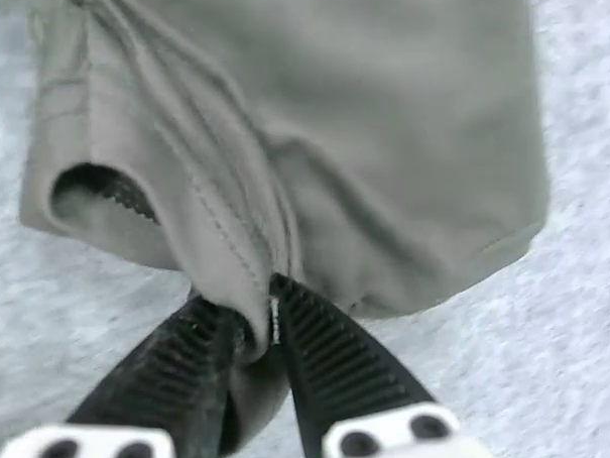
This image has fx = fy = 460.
(1) How far back from the lens is the olive shirt at [360, 136]? Report lengths in meters. Format: JSON
Solution: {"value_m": 0.158}
(2) How far back from the lens is pixel [272, 187]? Report lengths in meters. Format: JSON
Solution: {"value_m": 0.155}
(3) How far back from the lens is pixel [233, 39]? Report lengths in meters. Format: JSON
Solution: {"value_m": 0.136}
(4) How far back from the lens is pixel [394, 15]? Report lengths in meters. Format: JSON
Solution: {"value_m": 0.145}
(5) How far back from the lens is pixel [309, 20]? Report lengths in meters. Format: JSON
Solution: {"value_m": 0.137}
